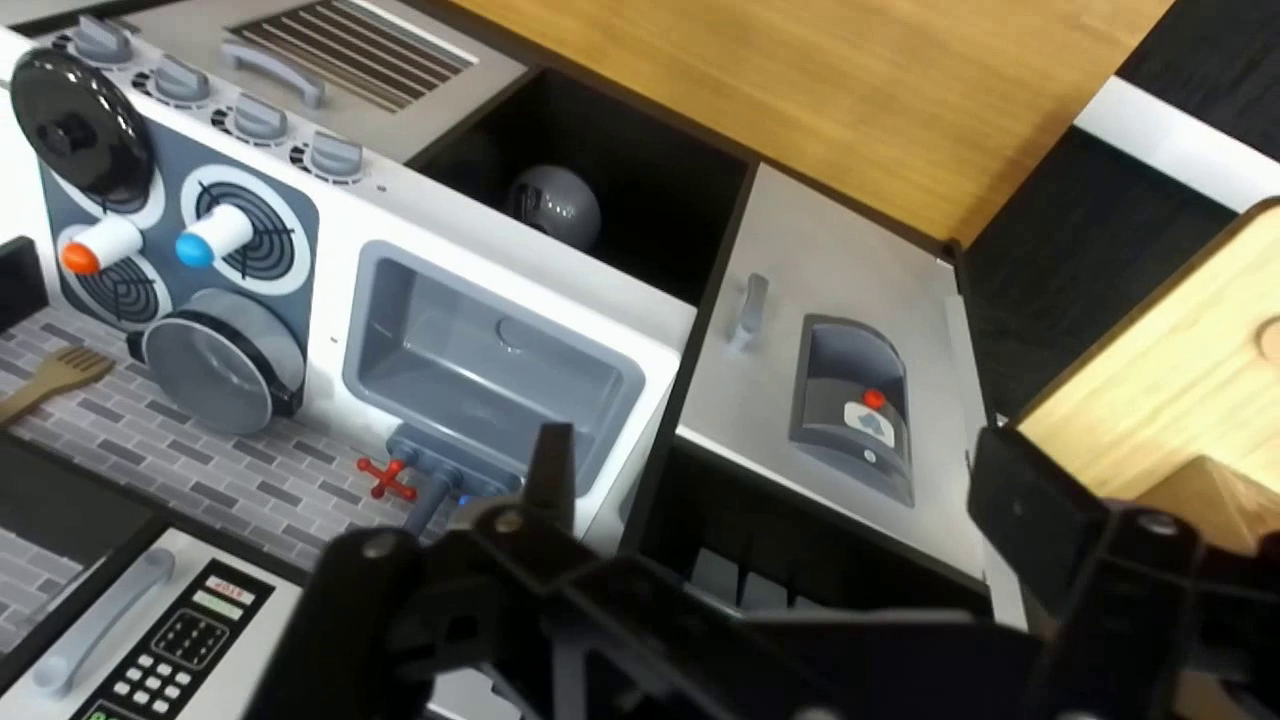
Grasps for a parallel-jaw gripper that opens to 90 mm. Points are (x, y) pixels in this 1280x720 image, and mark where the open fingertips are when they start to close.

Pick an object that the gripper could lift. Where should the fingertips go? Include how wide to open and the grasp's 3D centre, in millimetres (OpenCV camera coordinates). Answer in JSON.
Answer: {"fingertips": [[178, 197], [250, 271]], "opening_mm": 73, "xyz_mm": [-336, -102, 583]}

